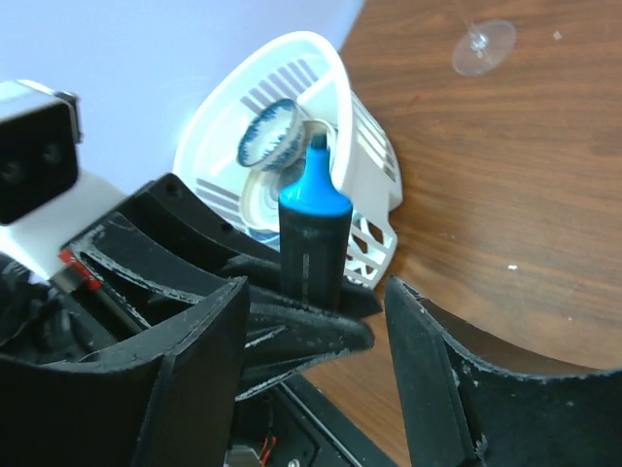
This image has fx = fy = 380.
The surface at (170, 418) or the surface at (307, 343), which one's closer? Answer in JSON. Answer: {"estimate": "surface at (170, 418)"}
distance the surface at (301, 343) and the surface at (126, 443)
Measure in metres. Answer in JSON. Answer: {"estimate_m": 0.104}
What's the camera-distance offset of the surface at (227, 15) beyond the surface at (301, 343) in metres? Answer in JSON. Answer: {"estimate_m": 0.454}
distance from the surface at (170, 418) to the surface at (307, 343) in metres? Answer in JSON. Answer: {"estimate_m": 0.092}
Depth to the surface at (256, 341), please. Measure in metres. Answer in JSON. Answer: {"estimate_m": 0.164}
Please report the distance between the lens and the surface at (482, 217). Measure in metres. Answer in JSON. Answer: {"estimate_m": 0.409}
